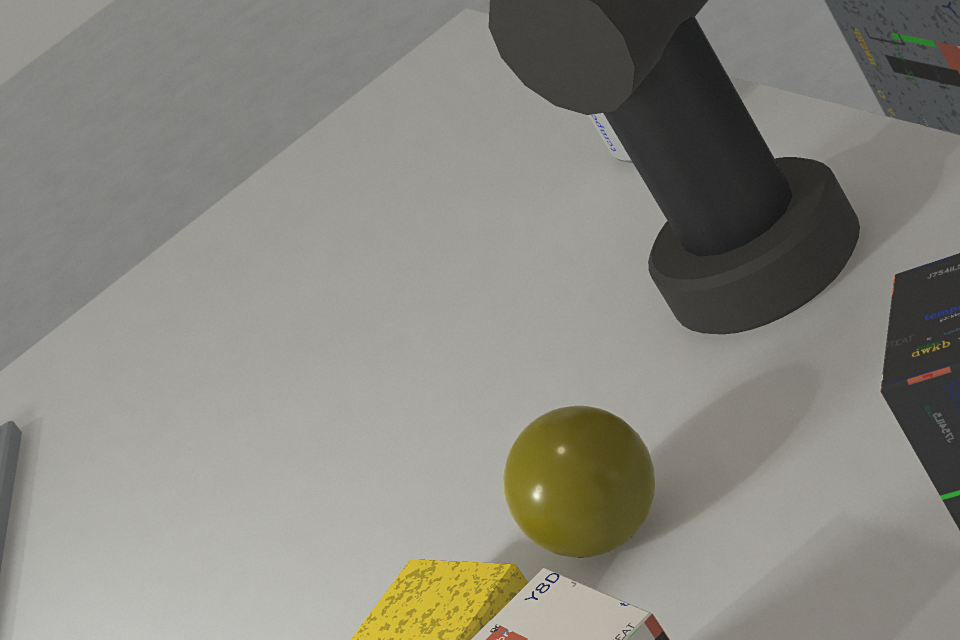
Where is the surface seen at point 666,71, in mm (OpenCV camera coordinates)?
(86, -114, 1044)

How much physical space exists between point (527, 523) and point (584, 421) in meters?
0.05

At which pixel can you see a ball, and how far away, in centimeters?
(579, 481), 96.8 centimeters

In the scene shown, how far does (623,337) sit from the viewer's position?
115.2 centimetres

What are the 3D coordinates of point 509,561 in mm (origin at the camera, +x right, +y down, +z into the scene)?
(14, 111, 1044)

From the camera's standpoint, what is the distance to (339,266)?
4.611 feet

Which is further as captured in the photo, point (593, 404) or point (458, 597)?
point (593, 404)

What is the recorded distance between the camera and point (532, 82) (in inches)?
41.75

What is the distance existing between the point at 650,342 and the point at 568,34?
184mm

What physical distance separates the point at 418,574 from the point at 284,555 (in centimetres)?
15.7

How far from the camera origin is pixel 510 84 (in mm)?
1493

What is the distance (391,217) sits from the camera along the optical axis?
1423 mm

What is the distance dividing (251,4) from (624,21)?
3.86 metres

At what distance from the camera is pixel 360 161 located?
1.52 metres

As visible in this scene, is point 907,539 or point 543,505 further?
point 543,505

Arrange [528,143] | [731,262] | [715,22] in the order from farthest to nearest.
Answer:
[715,22] → [528,143] → [731,262]

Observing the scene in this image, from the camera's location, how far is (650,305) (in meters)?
1.16

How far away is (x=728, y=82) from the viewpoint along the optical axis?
3.512ft
